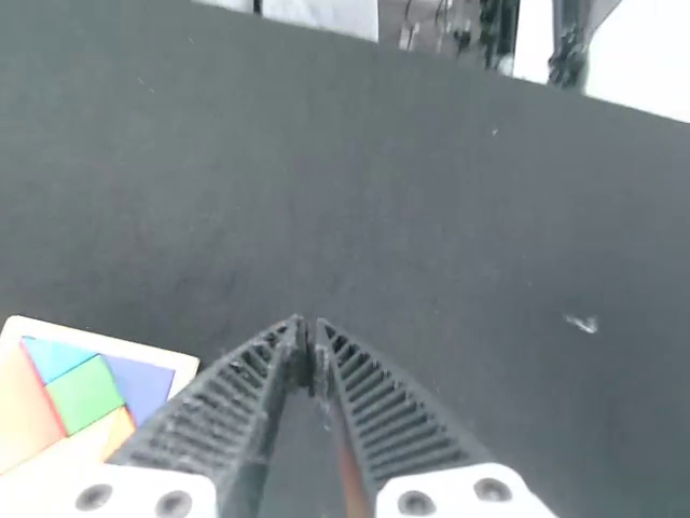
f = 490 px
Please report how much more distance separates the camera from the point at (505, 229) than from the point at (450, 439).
0.252 m.
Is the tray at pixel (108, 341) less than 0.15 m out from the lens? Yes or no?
No.
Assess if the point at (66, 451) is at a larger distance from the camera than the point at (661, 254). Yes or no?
No.
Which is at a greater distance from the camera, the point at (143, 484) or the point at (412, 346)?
The point at (412, 346).
